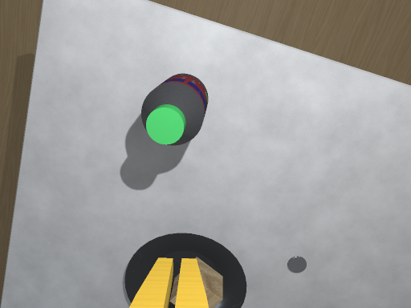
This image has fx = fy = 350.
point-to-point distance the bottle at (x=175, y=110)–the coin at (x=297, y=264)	0.292 m
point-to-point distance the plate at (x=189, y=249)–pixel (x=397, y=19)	1.047 m
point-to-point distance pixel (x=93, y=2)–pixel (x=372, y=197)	0.386 m
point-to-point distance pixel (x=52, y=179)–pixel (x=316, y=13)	0.979 m
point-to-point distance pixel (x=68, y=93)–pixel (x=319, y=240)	0.353 m
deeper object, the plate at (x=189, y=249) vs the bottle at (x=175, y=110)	the plate
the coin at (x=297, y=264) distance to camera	0.456 m
